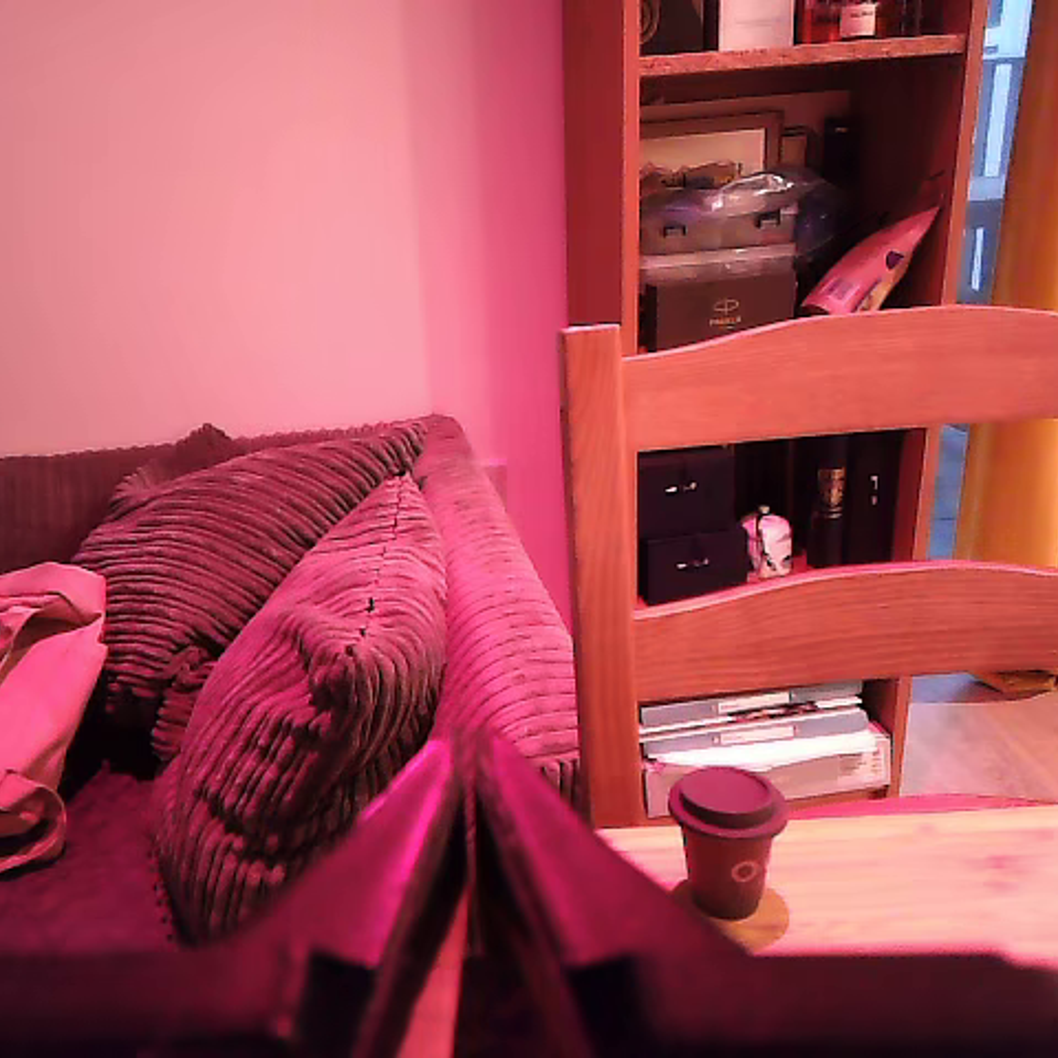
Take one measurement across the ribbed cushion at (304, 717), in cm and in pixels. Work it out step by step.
Physical size ≈ 36.7 cm
Edge pixels: (163, 877), (442, 561)
Size in pixels = √((442 - 163)² + (877 - 561)²) = 422 px
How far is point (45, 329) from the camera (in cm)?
138.6
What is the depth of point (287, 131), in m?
1.298
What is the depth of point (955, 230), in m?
1.122
